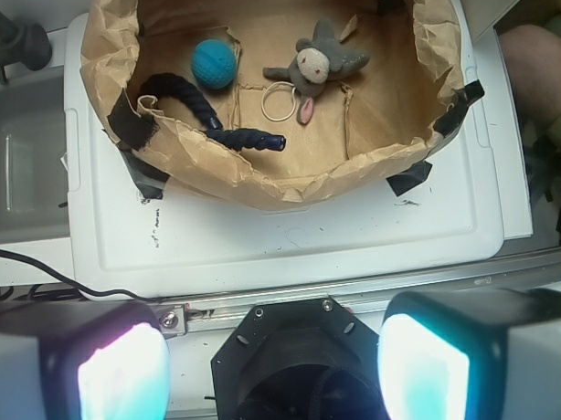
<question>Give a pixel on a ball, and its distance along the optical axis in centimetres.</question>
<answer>(214, 64), 24.8 cm</answer>
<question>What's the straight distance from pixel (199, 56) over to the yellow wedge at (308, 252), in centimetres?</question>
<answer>not visible</answer>
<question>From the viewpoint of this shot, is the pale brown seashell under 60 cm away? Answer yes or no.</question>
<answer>can't see any pale brown seashell</answer>
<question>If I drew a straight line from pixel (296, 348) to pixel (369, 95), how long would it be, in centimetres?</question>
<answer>23.4</answer>
